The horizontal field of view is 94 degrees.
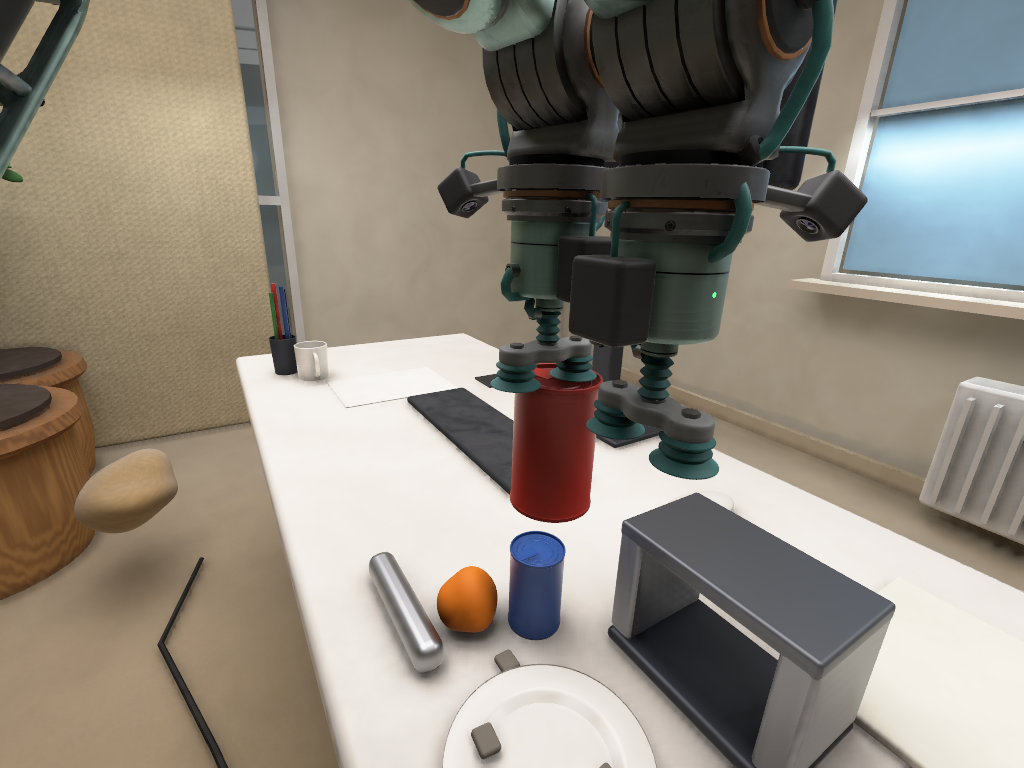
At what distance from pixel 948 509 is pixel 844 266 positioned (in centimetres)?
117.4

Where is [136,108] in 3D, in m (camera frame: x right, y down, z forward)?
(-1.678, -1.231, 2.147)

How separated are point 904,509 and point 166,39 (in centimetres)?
386.7

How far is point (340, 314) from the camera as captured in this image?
11.083ft

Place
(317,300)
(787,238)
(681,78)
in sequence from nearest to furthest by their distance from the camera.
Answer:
(681,78), (787,238), (317,300)

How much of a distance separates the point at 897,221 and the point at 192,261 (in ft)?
11.001

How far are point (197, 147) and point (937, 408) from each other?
12.009 feet

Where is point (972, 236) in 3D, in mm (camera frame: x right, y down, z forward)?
(1877, -601, 1959)

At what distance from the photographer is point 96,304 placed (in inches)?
89.39

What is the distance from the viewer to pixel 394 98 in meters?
3.159

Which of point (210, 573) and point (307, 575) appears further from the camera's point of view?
point (210, 573)

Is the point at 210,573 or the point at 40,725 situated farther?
the point at 210,573

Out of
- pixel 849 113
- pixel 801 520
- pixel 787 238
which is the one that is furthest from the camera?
pixel 787 238

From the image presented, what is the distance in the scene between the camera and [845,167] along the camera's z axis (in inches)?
92.64

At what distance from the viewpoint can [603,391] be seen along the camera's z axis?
0.262m

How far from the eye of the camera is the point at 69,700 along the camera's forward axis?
1.195m

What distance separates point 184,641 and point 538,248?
65.22 inches

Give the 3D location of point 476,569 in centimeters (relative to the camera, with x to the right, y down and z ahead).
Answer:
(-4.0, 21.1, 54.6)

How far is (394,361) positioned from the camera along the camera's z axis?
153.7cm

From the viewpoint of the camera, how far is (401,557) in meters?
0.658

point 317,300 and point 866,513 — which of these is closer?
point 866,513

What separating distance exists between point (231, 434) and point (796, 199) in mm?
2959

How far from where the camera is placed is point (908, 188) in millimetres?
2111
